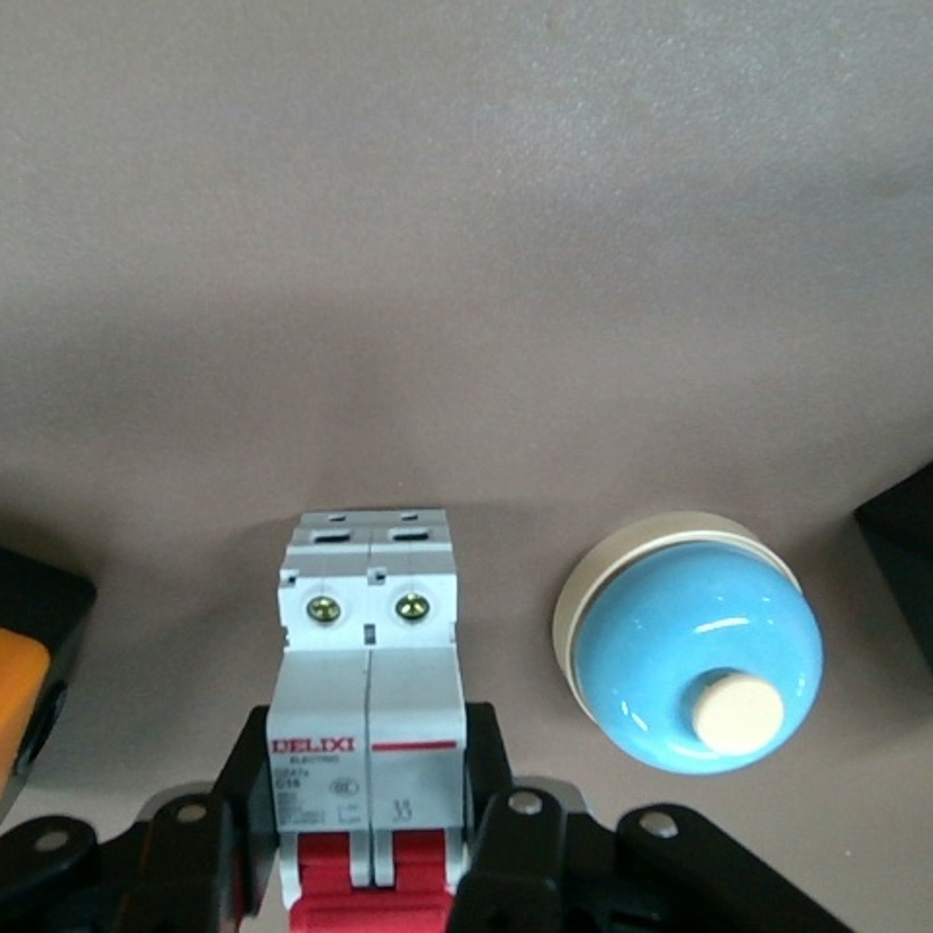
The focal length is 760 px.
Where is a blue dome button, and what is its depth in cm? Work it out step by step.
Position in the image: (687, 665)
Edges: (576, 700), (802, 587)
Span in the image = sqrt((802 - 576)^2 + (700 - 587)^2) = 253 px
Real span ≈ 5.9 cm
Depth = focal length * real span / span in the image = 760 * 5.9 / 253 = 17.7 cm
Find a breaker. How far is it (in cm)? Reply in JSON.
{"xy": [372, 691], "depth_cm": 14.1}
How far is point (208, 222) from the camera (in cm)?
16.6
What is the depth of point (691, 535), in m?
0.184
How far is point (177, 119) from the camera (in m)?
0.160
